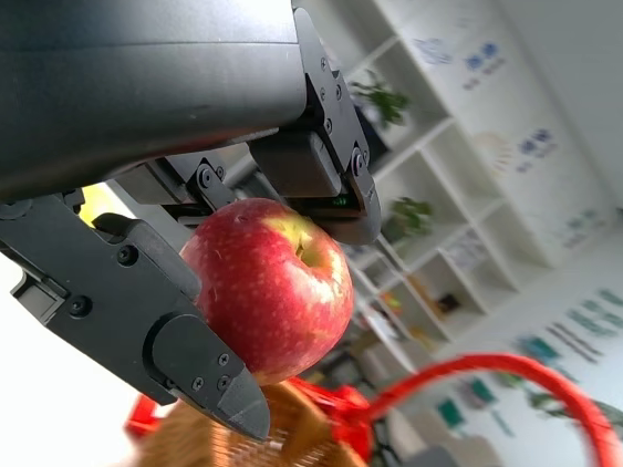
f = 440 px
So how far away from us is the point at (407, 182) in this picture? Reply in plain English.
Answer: Roughly 391 cm.
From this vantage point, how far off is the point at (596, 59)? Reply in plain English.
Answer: Around 287 cm.
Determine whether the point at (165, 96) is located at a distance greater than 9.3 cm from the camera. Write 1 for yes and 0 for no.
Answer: 0
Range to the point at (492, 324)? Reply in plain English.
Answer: Maybe 377 cm.
